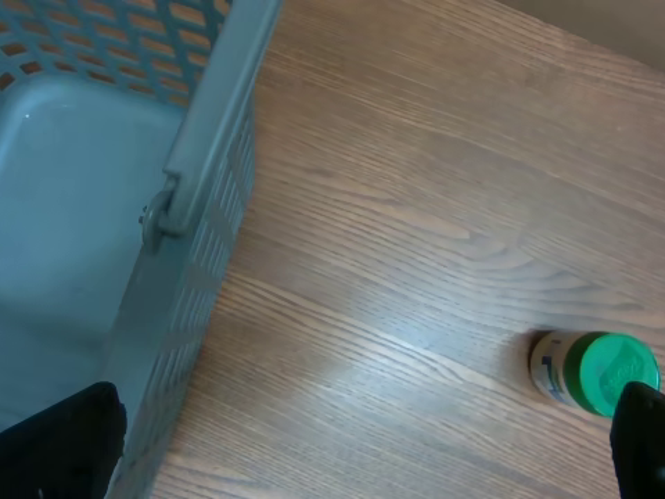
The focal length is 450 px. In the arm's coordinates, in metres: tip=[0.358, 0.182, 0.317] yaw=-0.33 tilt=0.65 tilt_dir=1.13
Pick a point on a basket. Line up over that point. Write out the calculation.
Basket: pixel (212, 165)
Spot straight below the gripper: (313, 352)
Offset right in the image ≈ -0.040 m
Offset up in the image ≈ 0.070 m
Image right, in the arm's axes = (cos(yaw), sin(yaw)) = (cos(-0.33), sin(-0.33)) = (0.946, -0.324)
Image up, in the arm's axes = (-sin(yaw), cos(yaw)) = (0.324, 0.946)
Move = offset right * image right + offset up * image up = -0.040 * (0.946, -0.324) + 0.070 * (0.324, 0.946) = (-0.015, 0.079) m
Target = tip + move = (0.358, 0.182) + (-0.015, 0.079) = (0.343, 0.261) m
Length of the move = sqrt((-0.015)^2 + 0.079^2) = 0.080 m
Lined up before moving (within 0.02 m)? 0.080 >= 0.02, so no
